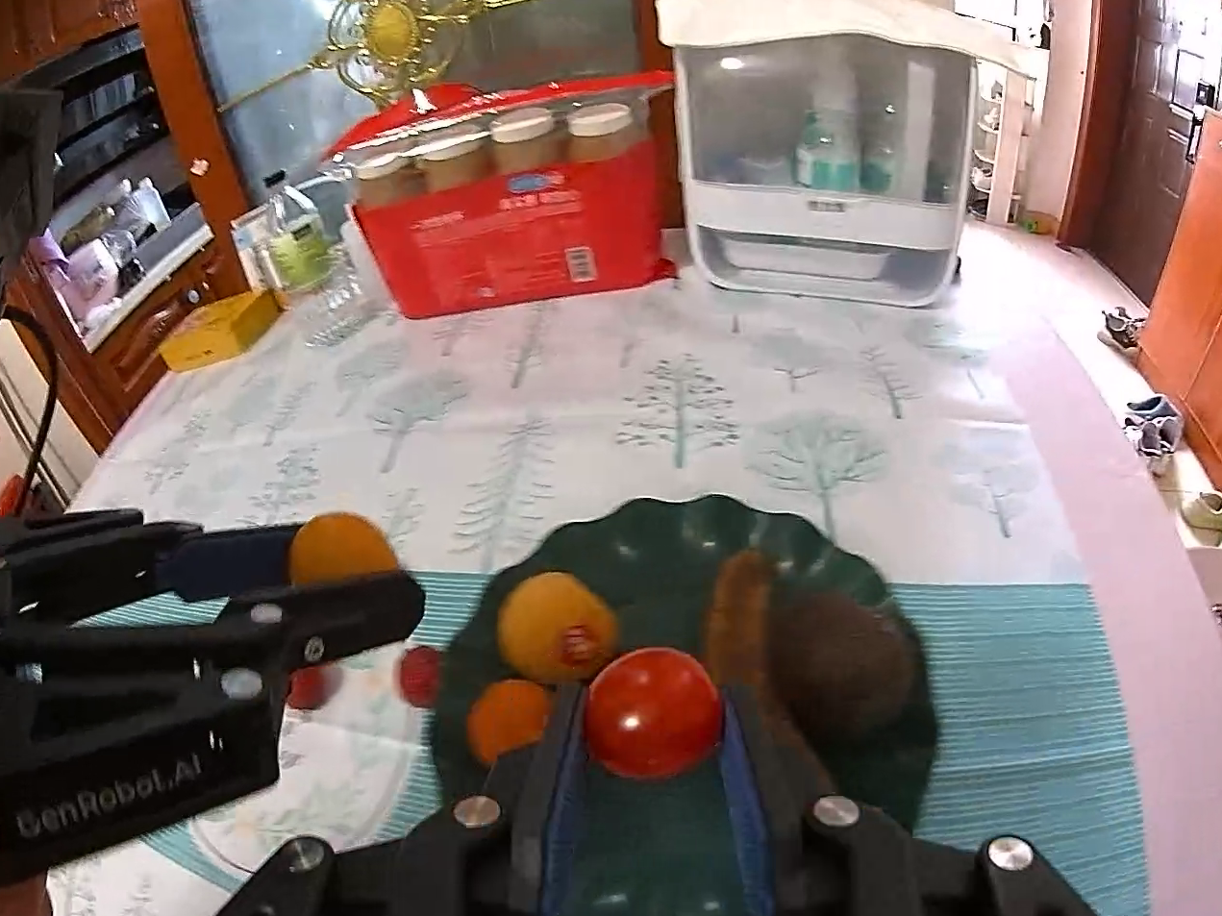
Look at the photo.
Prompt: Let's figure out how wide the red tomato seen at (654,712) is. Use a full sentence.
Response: Measured across, the red tomato seen at (654,712) comes to 2.7 centimetres.

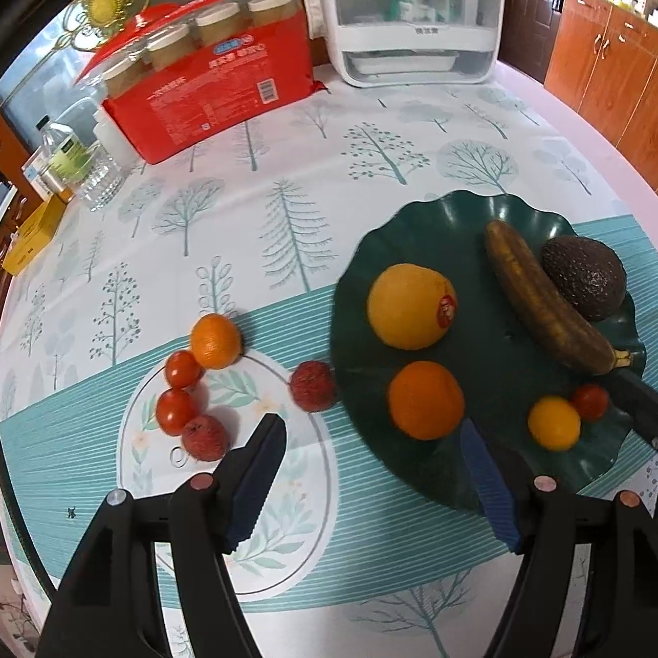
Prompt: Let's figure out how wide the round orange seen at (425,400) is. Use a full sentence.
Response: Measured across, the round orange seen at (425,400) comes to 4.3 centimetres.

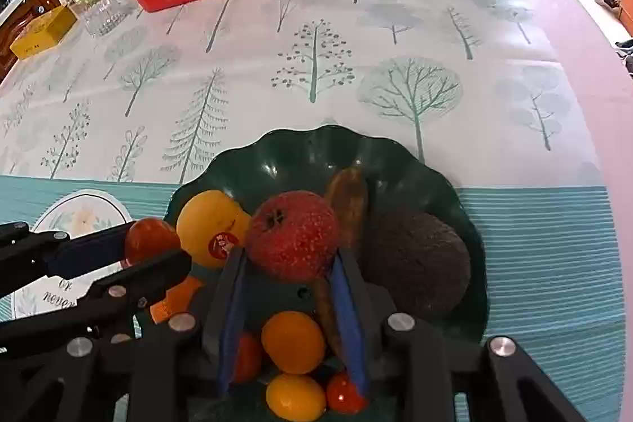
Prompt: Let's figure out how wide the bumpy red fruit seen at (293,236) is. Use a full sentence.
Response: Measured across, the bumpy red fruit seen at (293,236) comes to 3.1 centimetres.

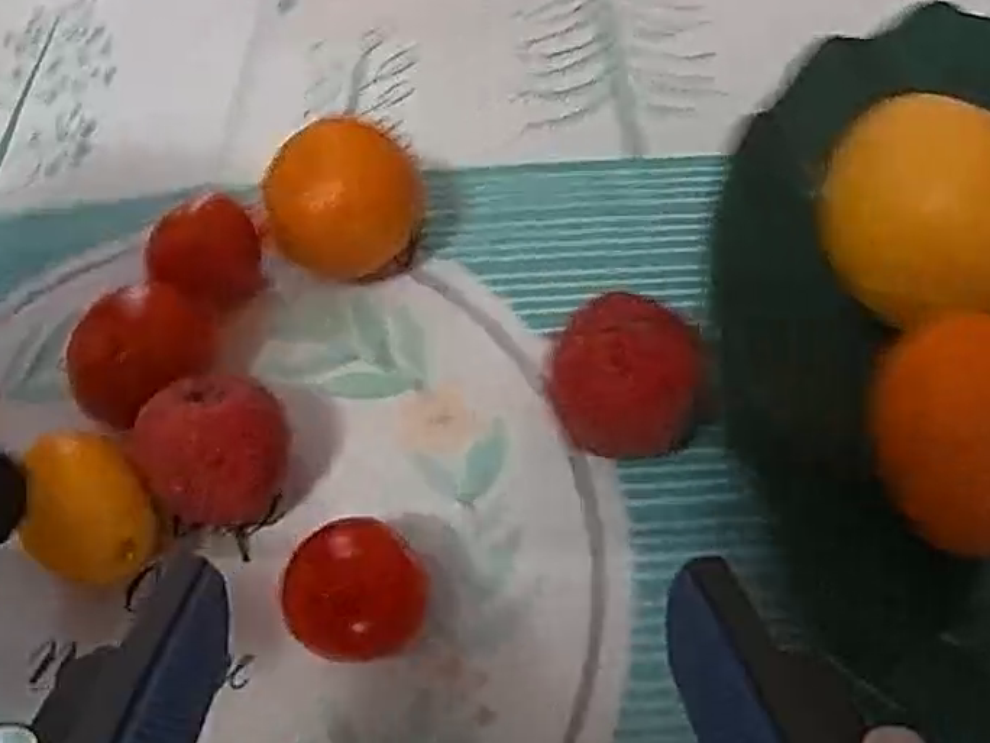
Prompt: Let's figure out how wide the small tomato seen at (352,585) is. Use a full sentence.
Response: Measured across, the small tomato seen at (352,585) comes to 2.9 centimetres.

